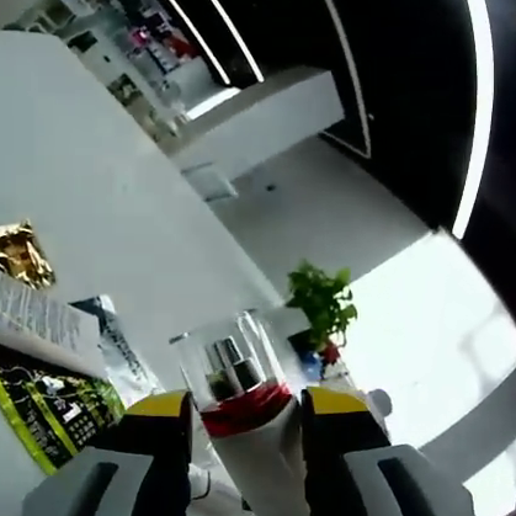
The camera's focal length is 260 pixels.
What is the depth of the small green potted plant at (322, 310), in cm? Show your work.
Real size: about 35.7 cm
Edges: (320, 356), (324, 271)
Size in pixels = sqrt((324 - 320)^2 + (356 - 271)^2) = 85 px
Depth = focal length * real size / size in pixels = 260 * 35.7 / 85 = 109.2 cm
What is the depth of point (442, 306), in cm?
188.8
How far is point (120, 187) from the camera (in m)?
0.405
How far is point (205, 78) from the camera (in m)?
3.903
